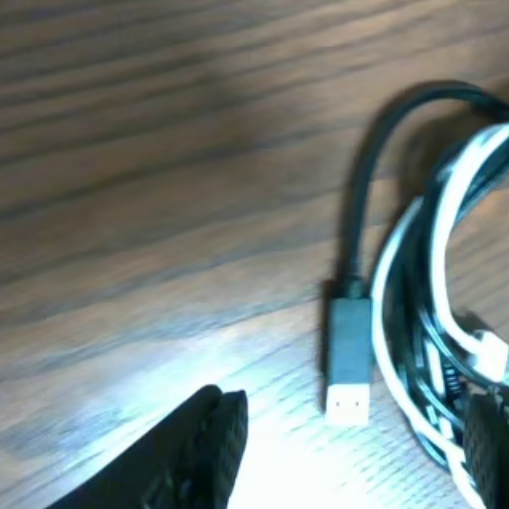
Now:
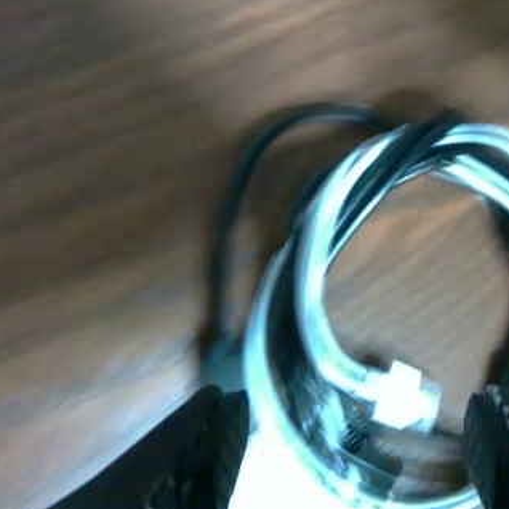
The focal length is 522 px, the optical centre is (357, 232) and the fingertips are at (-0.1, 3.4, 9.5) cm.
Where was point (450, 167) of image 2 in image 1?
out of view
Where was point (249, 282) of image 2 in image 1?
[379, 234]
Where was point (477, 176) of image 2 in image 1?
out of view
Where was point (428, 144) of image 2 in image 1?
out of view
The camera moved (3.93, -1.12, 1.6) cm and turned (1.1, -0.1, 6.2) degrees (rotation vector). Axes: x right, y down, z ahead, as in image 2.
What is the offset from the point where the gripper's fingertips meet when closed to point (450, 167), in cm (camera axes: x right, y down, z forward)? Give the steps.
Same point in image 1: out of view, so can't triangulate
Depth ≈ 16.8 cm
Right of the camera = (x − centre x) × depth ÷ focal length = (450 − 357) × 16.8 ÷ 522 = 3.0 cm
Down from the camera = (y − centre y) × depth ÷ focal length = (167 − 232) × 16.8 ÷ 522 = -2.1 cm
From the fingertips = (right, down, depth) − fingertips = (3.0, -2.1, 16.8) − (-0.1, 3.4, 9.5) = (3.1, -5.5, 7.3) cm
Between the fingers? no
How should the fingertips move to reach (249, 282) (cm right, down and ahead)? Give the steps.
Same point in image 1: (379, 234)
Lens distortion: small
With the camera's turn undone = (379, 234) rotated by (-1.1, 0.1, -6.2) degrees = (381, 242)
Disparity in x = 381 − 249 = 132 px
Pixels from centre = 381 − 357 = 24 px
Depth = (focal length × move right − pixels from centre × move ahead) ÷ disparity = (522 × 3.93 − 24 × 1.6) ÷ 132 = (2051.46 − 38.4) ÷ 132 = 2013.06 ÷ 132 = 15.3 cm
Right of the camera = (x − centre x) × depth ÷ focal length = (249 − 357) × 15.3 ÷ 522 = -3.2 cm
Down from the camera = (y − centre y) × depth ÷ focal length = (282 − 232) × 15.3 ÷ 522 = 1.5 cm
From the fingertips = (right, down, depth) − fingertips = (-3.2, 1.5, 15.3) − (-0.1, 3.4, 9.5) = (-3.1, -1.9, 5.8) cm
Between the fingers? no
